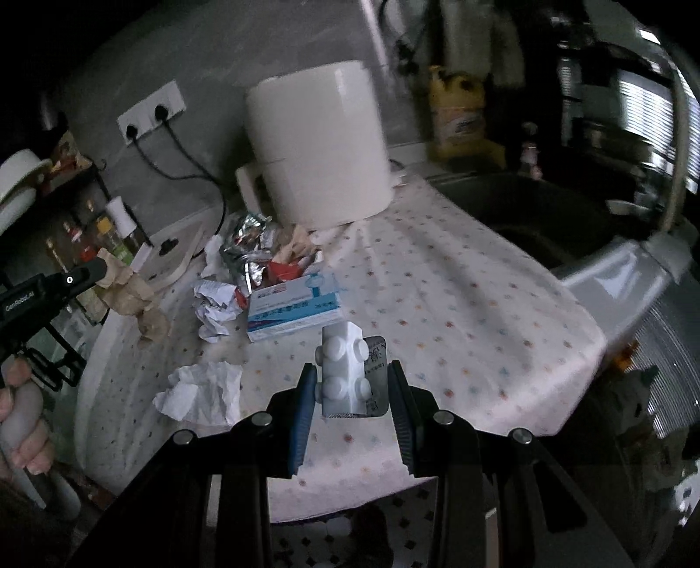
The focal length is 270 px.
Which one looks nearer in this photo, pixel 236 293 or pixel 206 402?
pixel 206 402

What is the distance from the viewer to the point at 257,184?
17.39 inches

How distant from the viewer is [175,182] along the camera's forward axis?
19.79 inches

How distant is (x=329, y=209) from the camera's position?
15.52 inches

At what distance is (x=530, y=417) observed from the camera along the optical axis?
182 mm

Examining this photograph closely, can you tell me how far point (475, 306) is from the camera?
25.2 cm

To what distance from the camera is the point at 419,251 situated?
1.103 ft

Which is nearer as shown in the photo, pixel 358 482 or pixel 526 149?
pixel 358 482

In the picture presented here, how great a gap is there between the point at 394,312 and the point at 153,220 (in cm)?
65.3

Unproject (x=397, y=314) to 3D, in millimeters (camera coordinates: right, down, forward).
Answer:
(49, 15, 273)

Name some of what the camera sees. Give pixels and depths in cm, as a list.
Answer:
- blue medicine box (293,310): 27.9 cm
- white air fryer (319,162): 34.1 cm
- crumpled brown paper (131,292): 15.2 cm
- sink (516,214): 53.3 cm
- dotted tablecloth (460,314): 25.3 cm
- folded pill blister pack (350,376): 10.7 cm

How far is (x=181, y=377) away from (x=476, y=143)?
2.374ft

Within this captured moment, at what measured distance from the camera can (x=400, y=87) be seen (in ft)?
1.535

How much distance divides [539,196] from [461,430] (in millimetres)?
604

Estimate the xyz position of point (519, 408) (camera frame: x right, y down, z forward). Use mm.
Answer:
(143, 92, 180)

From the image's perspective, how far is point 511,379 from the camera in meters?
0.191

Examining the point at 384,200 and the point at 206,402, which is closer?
the point at 206,402

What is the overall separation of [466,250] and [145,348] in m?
0.485
